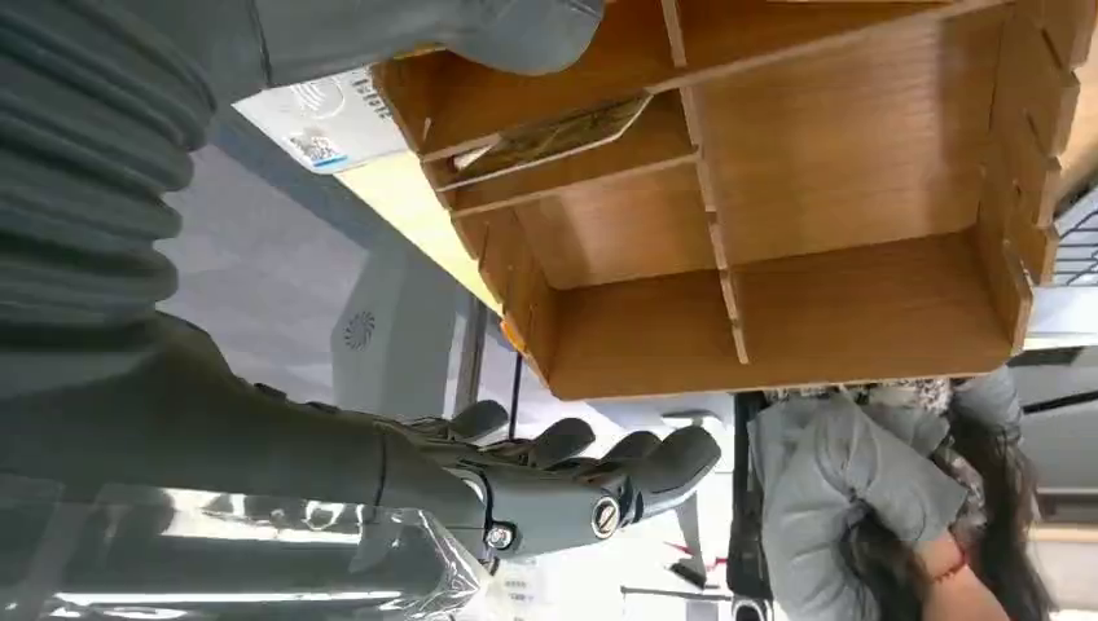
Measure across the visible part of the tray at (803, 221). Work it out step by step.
Physical span: about 20.0 cm
Edge pixels: (445, 208), (1057, 175)
Apparent span = sqrt((1057 - 445)^2 + (208 - 175)^2) = 613 px
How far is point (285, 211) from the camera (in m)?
1.764
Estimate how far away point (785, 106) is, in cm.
20.9
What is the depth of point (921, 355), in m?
0.219
